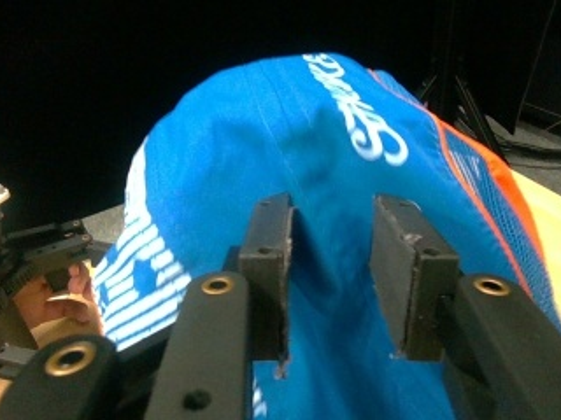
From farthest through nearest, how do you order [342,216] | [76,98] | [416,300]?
[76,98], [342,216], [416,300]

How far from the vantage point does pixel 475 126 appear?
51.68 inches

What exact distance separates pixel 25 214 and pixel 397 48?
1.31m

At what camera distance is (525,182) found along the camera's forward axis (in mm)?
428

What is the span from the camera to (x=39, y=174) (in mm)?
1114

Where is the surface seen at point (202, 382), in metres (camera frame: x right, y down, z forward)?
(-0.010, 0.022, 0.049)

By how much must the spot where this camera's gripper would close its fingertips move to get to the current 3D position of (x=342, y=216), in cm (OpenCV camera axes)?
(0.6, -0.5, 0.5)

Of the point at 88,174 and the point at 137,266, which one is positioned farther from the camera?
the point at 88,174

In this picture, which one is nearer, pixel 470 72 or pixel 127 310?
pixel 127 310

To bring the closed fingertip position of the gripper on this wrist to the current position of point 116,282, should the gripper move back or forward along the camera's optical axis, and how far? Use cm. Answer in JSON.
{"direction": "forward", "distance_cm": 2.3}

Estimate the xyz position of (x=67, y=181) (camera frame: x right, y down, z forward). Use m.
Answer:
(-0.639, -0.087, 1.163)

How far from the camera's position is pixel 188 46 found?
3.456 feet

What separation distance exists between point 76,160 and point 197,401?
4.085 ft

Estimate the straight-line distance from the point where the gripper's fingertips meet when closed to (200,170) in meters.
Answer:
0.05

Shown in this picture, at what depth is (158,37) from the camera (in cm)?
101.4

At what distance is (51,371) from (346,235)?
8.2cm

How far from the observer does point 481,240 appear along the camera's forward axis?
0.362 feet

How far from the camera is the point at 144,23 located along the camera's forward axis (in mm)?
980

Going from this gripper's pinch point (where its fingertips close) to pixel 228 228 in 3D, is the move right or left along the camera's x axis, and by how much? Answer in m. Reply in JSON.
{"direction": "left", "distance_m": 0.029}

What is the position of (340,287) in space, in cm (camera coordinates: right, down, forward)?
(1.7, 2.2, 10.8)

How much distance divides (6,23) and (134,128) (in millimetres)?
371

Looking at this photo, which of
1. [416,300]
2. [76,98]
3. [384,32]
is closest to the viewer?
[416,300]

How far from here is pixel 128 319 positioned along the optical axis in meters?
0.13

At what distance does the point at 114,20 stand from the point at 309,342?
1.07 m

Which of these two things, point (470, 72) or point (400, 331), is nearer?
point (400, 331)

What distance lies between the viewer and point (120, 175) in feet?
4.00

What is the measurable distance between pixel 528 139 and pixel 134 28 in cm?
138.2
